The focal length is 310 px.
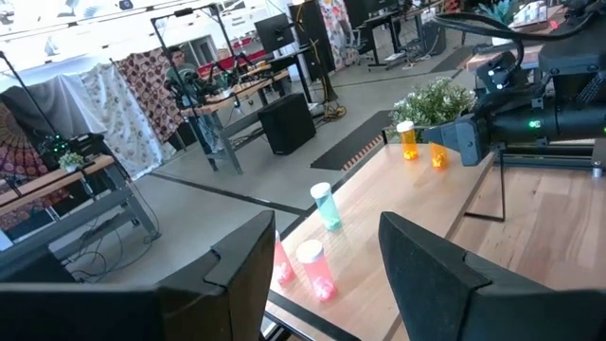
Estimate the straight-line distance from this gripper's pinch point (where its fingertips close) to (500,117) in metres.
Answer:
0.312

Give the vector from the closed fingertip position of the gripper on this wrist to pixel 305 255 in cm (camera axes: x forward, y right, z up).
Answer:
(18.4, -1.0, -5.9)

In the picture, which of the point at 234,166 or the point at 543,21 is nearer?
the point at 543,21

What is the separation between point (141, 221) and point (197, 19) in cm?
296.2

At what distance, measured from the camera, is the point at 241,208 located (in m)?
2.773

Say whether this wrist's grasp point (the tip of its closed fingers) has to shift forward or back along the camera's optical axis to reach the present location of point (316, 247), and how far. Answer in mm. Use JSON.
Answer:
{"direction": "forward", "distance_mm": 188}

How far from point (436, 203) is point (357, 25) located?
19.448 ft

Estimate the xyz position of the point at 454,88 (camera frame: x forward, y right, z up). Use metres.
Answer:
(0.611, 0.301, 0.169)

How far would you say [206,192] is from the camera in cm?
339.0

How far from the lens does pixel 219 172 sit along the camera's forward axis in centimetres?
383.7

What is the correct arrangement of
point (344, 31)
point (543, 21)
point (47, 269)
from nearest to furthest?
point (543, 21) → point (47, 269) → point (344, 31)

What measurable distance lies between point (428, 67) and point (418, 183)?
5063 millimetres

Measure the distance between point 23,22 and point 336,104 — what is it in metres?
4.129

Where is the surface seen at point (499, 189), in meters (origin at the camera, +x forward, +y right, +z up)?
(0.607, 0.388, -0.034)

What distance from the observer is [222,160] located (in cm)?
414.9

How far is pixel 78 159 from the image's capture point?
7.483ft

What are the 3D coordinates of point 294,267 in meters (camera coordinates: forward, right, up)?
(0.374, -0.013, -0.115)

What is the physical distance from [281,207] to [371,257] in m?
2.253

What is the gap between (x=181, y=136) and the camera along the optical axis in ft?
16.590

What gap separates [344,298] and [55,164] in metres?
3.094

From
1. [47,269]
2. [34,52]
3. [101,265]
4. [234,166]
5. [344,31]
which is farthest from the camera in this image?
[344,31]

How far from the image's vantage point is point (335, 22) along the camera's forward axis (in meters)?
5.615

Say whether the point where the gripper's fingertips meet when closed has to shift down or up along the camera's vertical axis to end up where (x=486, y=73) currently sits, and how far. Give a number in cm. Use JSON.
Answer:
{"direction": "up", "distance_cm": 12.9}

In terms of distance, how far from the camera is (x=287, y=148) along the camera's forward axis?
3.621 m

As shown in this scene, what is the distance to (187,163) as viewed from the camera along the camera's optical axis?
4663 mm

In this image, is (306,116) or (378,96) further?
(378,96)
